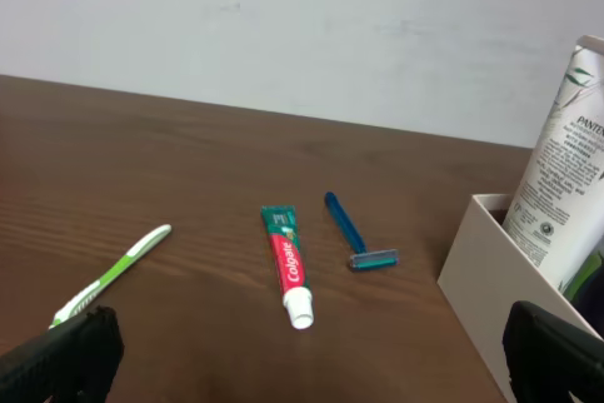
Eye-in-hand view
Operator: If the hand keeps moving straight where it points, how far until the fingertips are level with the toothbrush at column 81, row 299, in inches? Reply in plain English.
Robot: Looking down the gripper's axis, the fingertips are behind the toothbrush at column 81, row 299 by 5.9 inches.
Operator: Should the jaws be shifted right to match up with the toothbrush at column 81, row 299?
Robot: no
